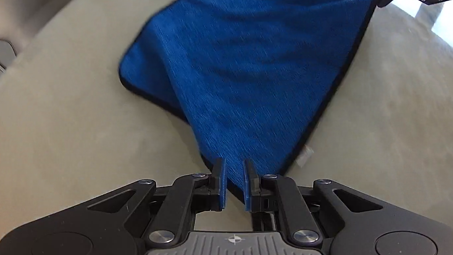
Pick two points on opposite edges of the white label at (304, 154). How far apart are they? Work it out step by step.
Real size: about 2.2 cm
Edges: (298, 165), (310, 147)
Size in pixels = sqrt((310 - 298)^2 + (165 - 147)^2) = 22 px
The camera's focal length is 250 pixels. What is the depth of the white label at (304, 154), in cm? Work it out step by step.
Distance from the camera = focal length * real size / size in pixels = 250 * 2.2 / 22 = 25.0 cm
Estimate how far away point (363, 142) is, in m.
0.233
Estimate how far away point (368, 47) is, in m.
0.286
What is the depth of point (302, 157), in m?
0.236
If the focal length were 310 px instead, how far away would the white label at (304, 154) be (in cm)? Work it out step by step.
Distance from the camera = focal length * real size / size in pixels = 310 * 2.2 / 22 = 31.0 cm
